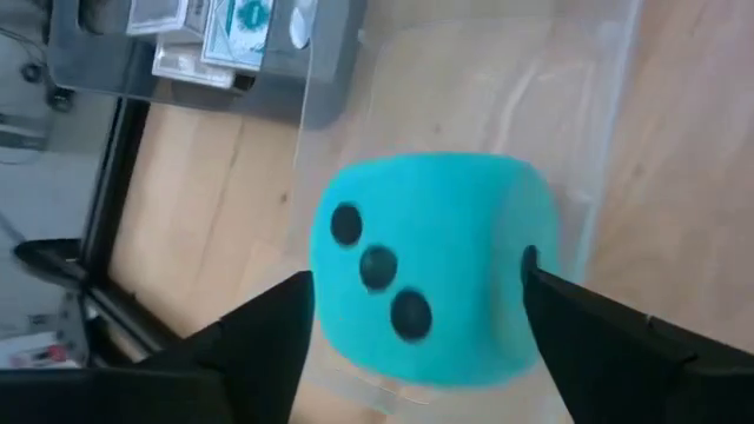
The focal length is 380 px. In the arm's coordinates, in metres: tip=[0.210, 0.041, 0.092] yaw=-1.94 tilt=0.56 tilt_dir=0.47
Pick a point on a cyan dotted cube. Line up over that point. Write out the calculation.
Cyan dotted cube: pixel (430, 284)
Spot straight below the gripper: (431, 275)
Gap right in the image ≈ -0.001 m
Gap up in the image ≈ -0.003 m
Image right, in the arm's axes = (cos(yaw), sin(yaw)) = (cos(-1.94), sin(-1.94)) = (-0.361, -0.933)
Image up, in the arm's axes = (-sin(yaw), cos(yaw)) = (0.933, -0.361)
Move = gap right × image right + gap up × image up = -0.001 × (-0.361, -0.933) + (-0.003) × (0.933, -0.361) = (-0.002, 0.002) m
Target = tip + move = (0.210, 0.041) + (-0.002, 0.002) = (0.208, 0.043) m
Length of the move = √((-0.002)² + 0.002²) = 0.003 m
Lined up before moving (within 0.02 m)? 0.003 < 0.02, so yes
